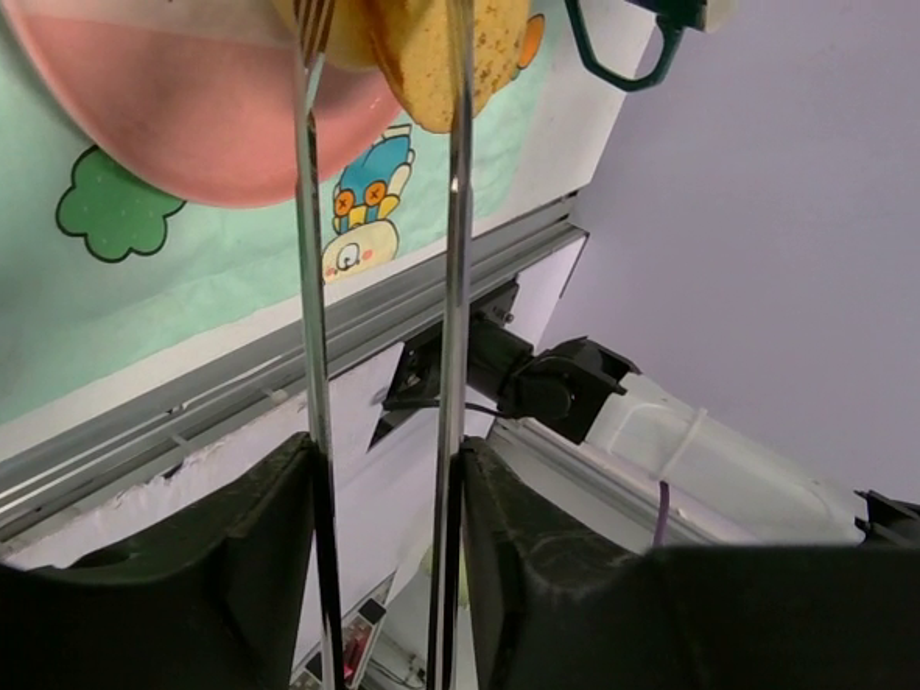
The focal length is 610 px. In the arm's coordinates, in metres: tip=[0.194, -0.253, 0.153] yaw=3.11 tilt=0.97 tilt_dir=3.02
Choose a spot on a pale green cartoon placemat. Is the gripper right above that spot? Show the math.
Pale green cartoon placemat: pixel (67, 271)
Going straight down, the gripper lands at: (50, 235)
Offset right in the picture ≈ -0.002 m
Offset up in the picture ≈ -0.015 m
Picture right, in the arm's axes = (cos(yaw), sin(yaw)) = (cos(3.11), sin(3.11)) = (-1.000, 0.032)
Picture up, in the arm's axes = (-sin(yaw), cos(yaw)) = (-0.032, -1.000)
Move = offset right * picture right + offset up * picture up = -0.002 * (-1.000, 0.032) + (-0.015) * (-0.032, -1.000) = (0.002, 0.015) m
New position = tip + move = (0.194, -0.253) + (0.002, 0.015) = (0.196, -0.238) m
Distance to move = sqrt(0.002^2 + 0.015^2) = 0.015 m
Lined up (within 0.02 m)? 0.015 < 0.02, so yes
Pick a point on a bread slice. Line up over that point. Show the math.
Bread slice: pixel (410, 30)
Going straight down, the gripper lands at: (50, 235)
Offset right in the picture ≈ 0.102 m
Offset up in the picture ≈ 0.042 m
Picture right, in the arm's axes = (cos(yaw), sin(yaw)) = (cos(3.11), sin(3.11)) = (-1.000, 0.032)
Picture up, in the arm's axes = (-sin(yaw), cos(yaw)) = (-0.032, -1.000)
Move = offset right * picture right + offset up * picture up = 0.102 * (-1.000, 0.032) + 0.042 * (-0.032, -1.000) = (-0.103, -0.039) m
New position = tip + move = (0.194, -0.253) + (-0.103, -0.039) = (0.091, -0.292) m
Distance to move = sqrt((-0.103)^2 + (-0.039)^2) = 0.110 m
Already lined up (within 0.02 m)? 0.110 >= 0.02, so no
